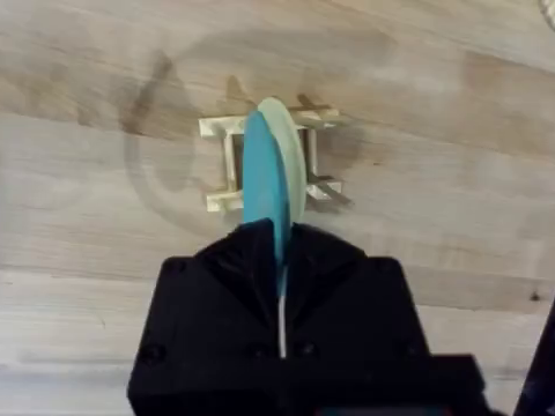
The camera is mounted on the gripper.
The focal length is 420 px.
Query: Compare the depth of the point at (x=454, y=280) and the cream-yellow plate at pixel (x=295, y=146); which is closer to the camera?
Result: Comparing the point at (x=454, y=280) with the cream-yellow plate at pixel (x=295, y=146), the nearer to the camera is the cream-yellow plate at pixel (x=295, y=146).
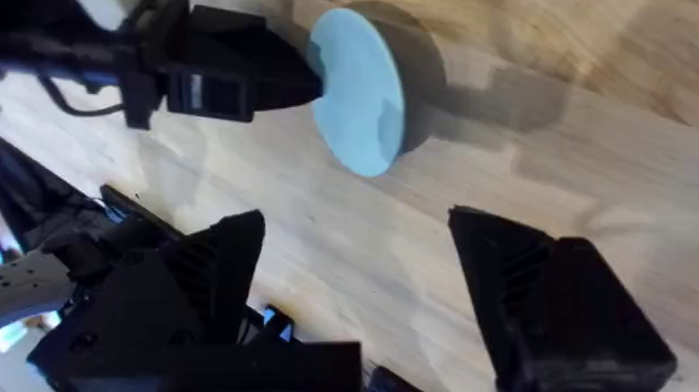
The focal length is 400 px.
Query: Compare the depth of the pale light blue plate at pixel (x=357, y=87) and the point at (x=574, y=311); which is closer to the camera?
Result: Comparing the pale light blue plate at pixel (x=357, y=87) with the point at (x=574, y=311), the nearer to the camera is the point at (x=574, y=311).
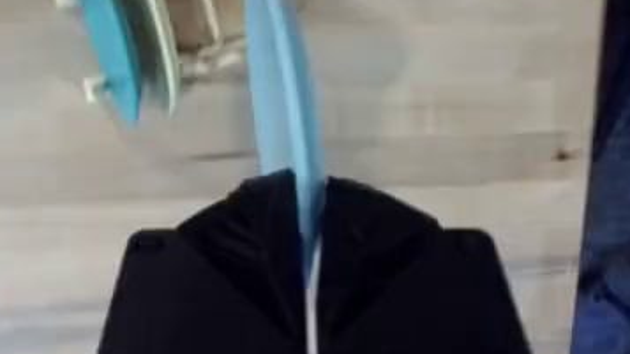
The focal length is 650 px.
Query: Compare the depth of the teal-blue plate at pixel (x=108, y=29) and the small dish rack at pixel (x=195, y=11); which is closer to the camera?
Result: Comparing the teal-blue plate at pixel (x=108, y=29) with the small dish rack at pixel (x=195, y=11), the nearer to the camera is the teal-blue plate.
